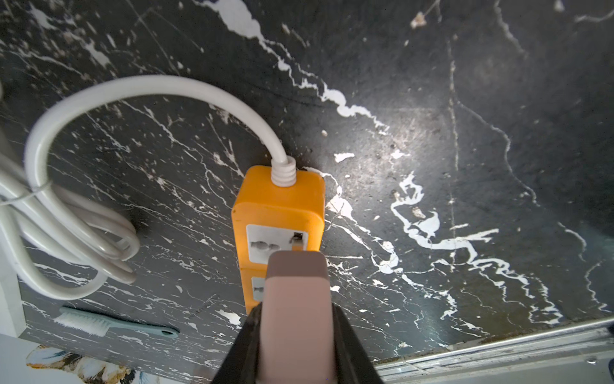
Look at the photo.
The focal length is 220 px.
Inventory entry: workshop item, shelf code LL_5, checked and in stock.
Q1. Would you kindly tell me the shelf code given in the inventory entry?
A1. The shelf code is LL_5.

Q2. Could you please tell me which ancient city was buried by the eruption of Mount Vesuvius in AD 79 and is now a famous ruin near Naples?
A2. Pompeii

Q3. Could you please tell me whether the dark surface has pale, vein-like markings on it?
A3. Yes, the dark surface has pale, vein-like markings.

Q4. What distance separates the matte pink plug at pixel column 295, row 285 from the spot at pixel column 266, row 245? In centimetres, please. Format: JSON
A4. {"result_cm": 4.1}

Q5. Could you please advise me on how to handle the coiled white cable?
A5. Please lift it gently and avoid bending it sharply or tugging on it.

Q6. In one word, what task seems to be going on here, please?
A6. Plugging

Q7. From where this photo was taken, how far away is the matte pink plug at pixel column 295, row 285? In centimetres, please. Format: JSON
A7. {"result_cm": 8.6}

